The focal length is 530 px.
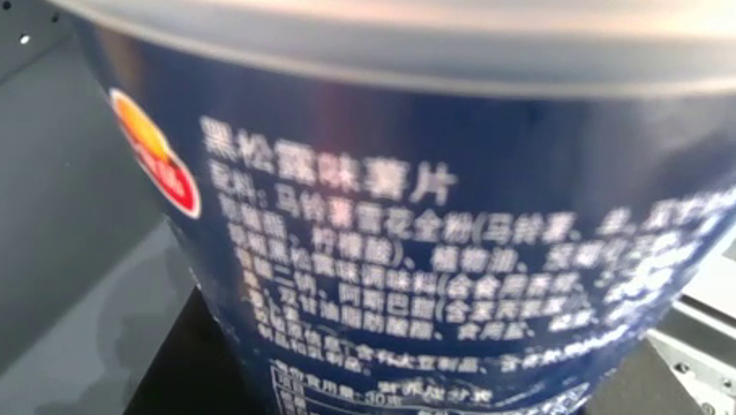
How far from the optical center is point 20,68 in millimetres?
330

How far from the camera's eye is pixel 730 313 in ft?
1.414

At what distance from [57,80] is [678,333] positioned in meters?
0.489

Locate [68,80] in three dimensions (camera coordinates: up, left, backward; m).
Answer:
(0.081, 0.191, -0.334)

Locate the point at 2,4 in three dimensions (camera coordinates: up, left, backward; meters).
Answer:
(0.122, 0.219, -0.312)

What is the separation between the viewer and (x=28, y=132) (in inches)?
12.02

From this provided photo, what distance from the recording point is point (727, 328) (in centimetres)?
42.7

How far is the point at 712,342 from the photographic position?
42.7 cm

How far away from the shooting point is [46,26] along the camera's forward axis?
344 mm

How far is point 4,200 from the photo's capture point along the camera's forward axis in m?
0.276

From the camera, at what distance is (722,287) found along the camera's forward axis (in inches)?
17.31

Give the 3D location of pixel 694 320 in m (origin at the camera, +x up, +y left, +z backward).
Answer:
(-0.089, -0.257, -0.431)

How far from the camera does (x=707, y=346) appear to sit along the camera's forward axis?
0.427 m
